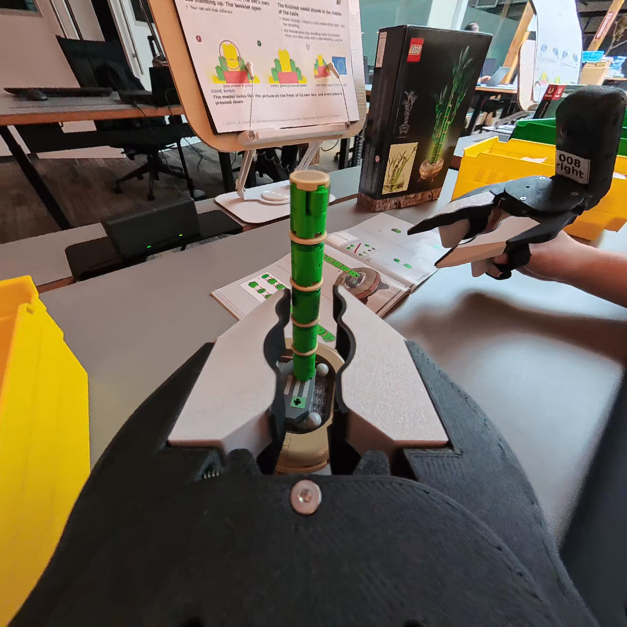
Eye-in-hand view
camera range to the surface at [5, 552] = 3.8 inches
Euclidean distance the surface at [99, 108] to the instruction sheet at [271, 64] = 50.1 inches
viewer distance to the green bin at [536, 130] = 27.2 inches
